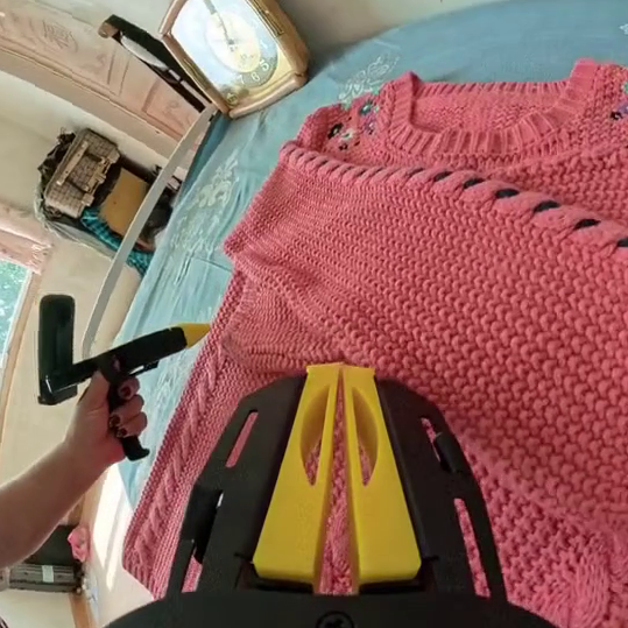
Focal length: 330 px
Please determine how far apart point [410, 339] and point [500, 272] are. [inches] Approximately 2.5 inches.
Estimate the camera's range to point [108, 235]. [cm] Approximately 199.6 centimeters.
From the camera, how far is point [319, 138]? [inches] Approximately 16.6 inches.
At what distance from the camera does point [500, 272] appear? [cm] Approximately 15.9 centimeters.
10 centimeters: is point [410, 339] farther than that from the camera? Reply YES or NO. YES.
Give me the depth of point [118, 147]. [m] Approximately 1.813 meters.
